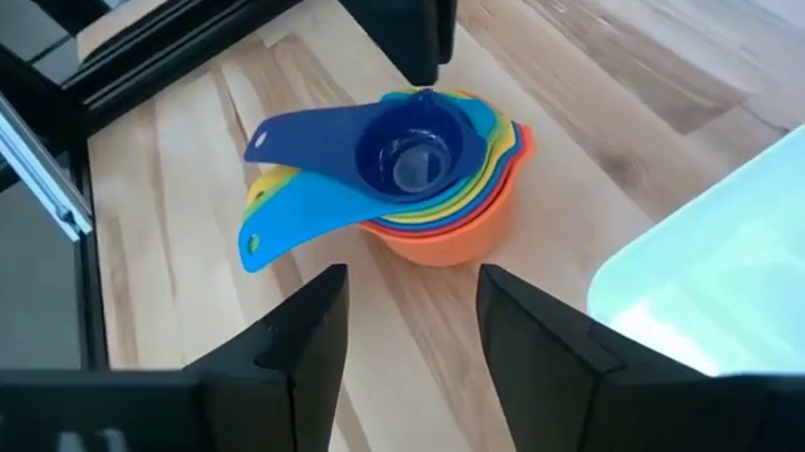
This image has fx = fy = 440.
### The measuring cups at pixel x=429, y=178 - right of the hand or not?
yes

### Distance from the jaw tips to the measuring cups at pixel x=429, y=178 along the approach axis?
0.098 m

